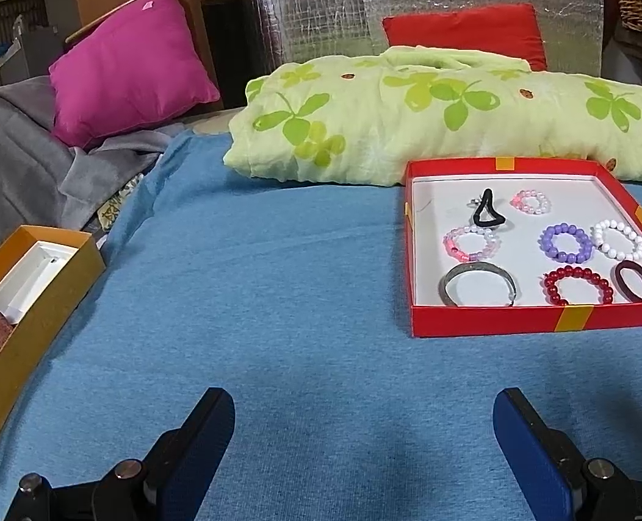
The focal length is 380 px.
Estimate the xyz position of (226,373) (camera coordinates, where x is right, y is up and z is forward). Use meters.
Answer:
(-0.075, -0.087, 0.279)

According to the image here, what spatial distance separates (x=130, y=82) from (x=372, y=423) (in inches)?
31.10

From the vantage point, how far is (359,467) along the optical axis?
0.20m

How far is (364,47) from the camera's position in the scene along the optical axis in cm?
94.4

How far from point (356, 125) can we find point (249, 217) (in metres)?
0.18

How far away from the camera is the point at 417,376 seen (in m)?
0.24

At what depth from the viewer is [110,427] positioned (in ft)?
0.84

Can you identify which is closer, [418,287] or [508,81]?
[418,287]

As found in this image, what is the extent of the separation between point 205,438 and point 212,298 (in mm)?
284

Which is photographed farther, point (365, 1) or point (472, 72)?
point (365, 1)

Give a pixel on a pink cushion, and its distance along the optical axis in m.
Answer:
(130, 63), 0.656 m

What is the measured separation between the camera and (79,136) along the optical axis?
25.33 inches

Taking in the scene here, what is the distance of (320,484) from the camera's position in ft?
0.64

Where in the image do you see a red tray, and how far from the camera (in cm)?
(548,320), 23.4 cm

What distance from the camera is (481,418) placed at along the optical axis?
0.672 feet

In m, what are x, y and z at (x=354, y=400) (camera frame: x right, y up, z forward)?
(0.021, -0.094, 0.238)

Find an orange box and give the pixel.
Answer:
(17, 356)

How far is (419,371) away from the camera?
9.71 inches

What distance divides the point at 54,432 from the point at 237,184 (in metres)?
0.43

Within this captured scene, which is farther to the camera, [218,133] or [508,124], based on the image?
[218,133]
